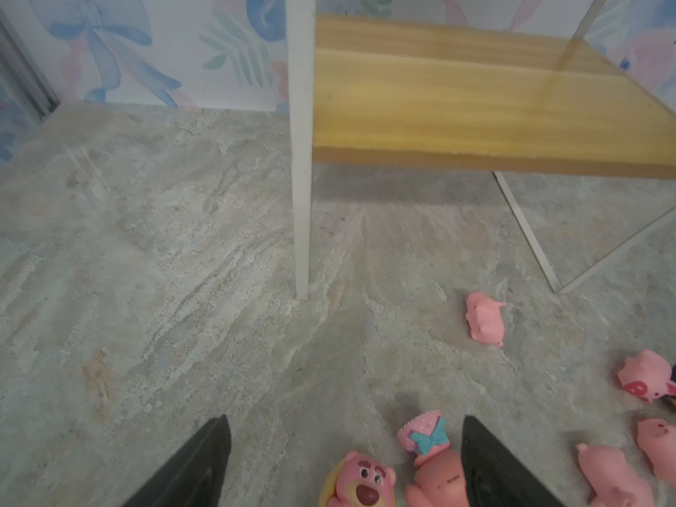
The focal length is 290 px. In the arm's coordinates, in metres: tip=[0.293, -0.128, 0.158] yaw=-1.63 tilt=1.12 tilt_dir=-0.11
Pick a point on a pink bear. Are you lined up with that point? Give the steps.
Pink bear: pixel (358, 489)
Where the gripper would land if lowered straight down: (324, 466)
Error right in the picture ≈ 0.021 m
Error up in the picture ≈ -0.014 m
Picture right, in the arm's axes = (cos(yaw), sin(yaw)) = (cos(-1.63), sin(-1.63)) = (-0.059, -0.998)
Picture up, in the arm's axes = (-sin(yaw), cos(yaw)) = (0.998, -0.059)
Move = error right × picture right + error up × picture up = 0.021 × (-0.059, -0.998) + (-0.014) × (0.998, -0.059) = (-0.015, -0.020) m
New position = tip + move = (0.293, -0.128) + (-0.015, -0.020) = (0.278, -0.148) m
Distance to move = √((-0.015)² + (-0.020)²) = 0.025 m
Lined up (within 0.02 m)? 0.025 ≥ 0.02, so no
